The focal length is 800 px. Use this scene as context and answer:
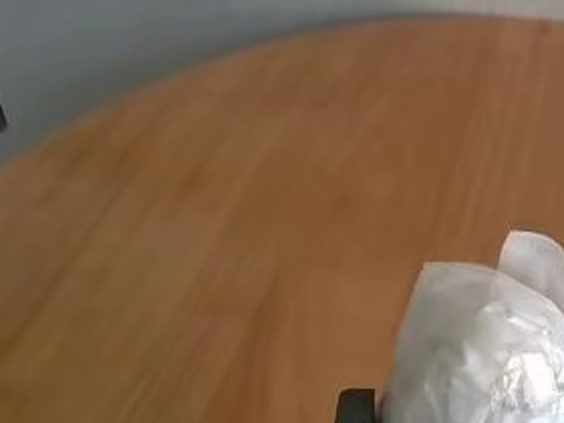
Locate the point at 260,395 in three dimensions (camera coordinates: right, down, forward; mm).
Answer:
(-8, 83, 366)

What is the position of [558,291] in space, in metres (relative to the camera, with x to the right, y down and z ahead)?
(0.055, 0.016, 0.152)

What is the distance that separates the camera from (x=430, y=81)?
0.508m

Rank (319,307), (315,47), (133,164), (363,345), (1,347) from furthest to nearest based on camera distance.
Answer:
(315,47), (133,164), (1,347), (319,307), (363,345)

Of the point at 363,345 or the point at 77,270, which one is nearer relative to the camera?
the point at 363,345

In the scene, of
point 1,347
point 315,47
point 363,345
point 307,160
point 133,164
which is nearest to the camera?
point 363,345

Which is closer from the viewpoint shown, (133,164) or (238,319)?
(238,319)

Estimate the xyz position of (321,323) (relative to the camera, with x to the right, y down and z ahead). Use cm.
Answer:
(2.0, 5.4, 38.6)

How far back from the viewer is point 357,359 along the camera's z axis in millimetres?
361

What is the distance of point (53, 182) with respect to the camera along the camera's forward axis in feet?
1.842

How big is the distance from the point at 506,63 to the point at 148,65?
462 mm

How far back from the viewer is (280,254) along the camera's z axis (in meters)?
0.432

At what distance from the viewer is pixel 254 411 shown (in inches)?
14.20

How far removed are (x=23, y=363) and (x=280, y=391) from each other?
0.150m

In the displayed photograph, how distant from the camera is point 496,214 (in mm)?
399

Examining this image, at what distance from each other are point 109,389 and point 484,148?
23.4 cm

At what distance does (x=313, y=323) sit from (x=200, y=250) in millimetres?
97

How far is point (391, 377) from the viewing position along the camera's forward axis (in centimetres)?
15.6

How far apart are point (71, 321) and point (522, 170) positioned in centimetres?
25.5

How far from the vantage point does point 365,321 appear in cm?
37.7

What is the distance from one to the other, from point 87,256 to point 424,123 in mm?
212

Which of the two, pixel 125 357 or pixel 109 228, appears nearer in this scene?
pixel 125 357

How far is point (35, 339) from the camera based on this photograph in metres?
0.448
